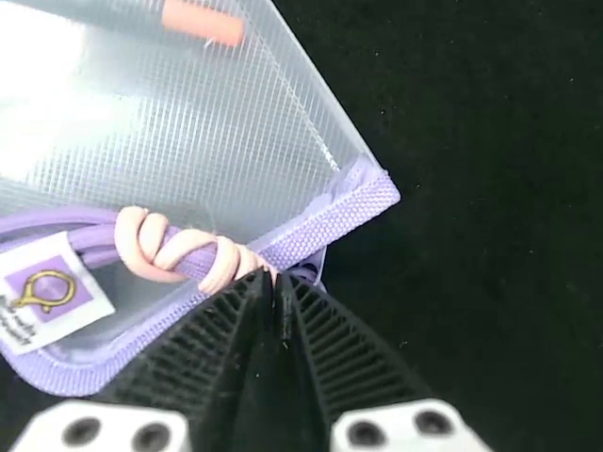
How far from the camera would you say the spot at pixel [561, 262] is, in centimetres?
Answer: 18.3
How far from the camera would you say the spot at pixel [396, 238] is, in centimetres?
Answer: 17.2
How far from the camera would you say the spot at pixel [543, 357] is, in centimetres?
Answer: 18.0
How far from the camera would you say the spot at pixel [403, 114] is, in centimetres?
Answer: 17.1
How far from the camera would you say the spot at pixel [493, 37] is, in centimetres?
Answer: 17.7
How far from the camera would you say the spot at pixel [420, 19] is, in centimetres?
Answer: 17.3
